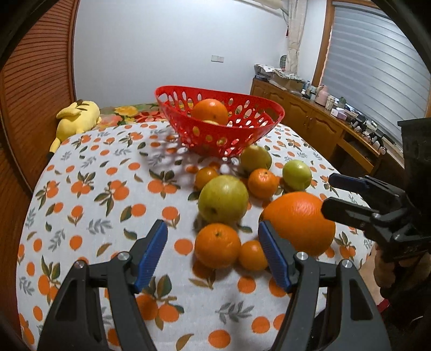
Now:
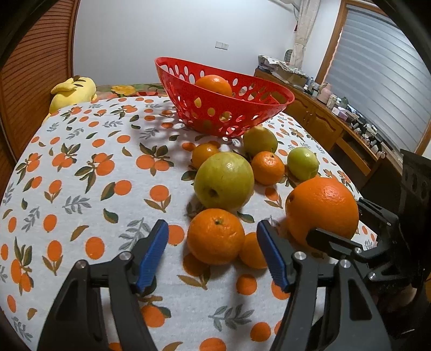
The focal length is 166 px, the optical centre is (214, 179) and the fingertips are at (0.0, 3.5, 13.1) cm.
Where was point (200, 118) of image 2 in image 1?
[200, 144]
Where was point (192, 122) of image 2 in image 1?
[193, 146]
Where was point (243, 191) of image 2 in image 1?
[237, 209]
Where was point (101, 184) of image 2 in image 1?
[119, 208]
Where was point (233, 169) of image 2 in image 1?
[228, 191]
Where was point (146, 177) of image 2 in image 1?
[157, 200]
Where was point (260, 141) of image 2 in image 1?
[255, 159]
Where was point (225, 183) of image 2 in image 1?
[222, 204]
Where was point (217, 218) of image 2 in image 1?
[217, 231]
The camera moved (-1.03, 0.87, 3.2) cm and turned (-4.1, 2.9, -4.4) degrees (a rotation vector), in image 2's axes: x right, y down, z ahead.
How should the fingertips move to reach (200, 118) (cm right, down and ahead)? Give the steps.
Same point in image 1: (200, 144)
Lens distortion: too large to triangulate
Depth by eye ≈ 22.2 cm
Right of the camera ≈ -2.0 cm
Down from the camera ≈ -8.6 cm
Offset = (right, down, depth) − fingertips = (-2.0, -8.6, 22.2) − (0.0, 3.5, 13.1) = (-2.0, -12.1, 9.1) cm
Is that point where the fingertips would close? no
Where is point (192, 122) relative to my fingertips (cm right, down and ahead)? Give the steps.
Same point in image 1: (193, 146)
Lens distortion: small
With the camera's turn undone = (193, 146) rotated by (4.1, -2.9, 4.4) degrees = (187, 131)
Shift in y = 131 − 122 = 9 px, too small to triangulate
Depth by eye ≈ 24.4 cm
Right of the camera ≈ -3.4 cm
Down from the camera ≈ -8.8 cm
Offset = (right, down, depth) − fingertips = (-3.4, -8.8, 24.4) − (0.0, 3.5, 13.1) = (-3.4, -12.3, 11.3) cm
Is that point where the fingertips would close? no
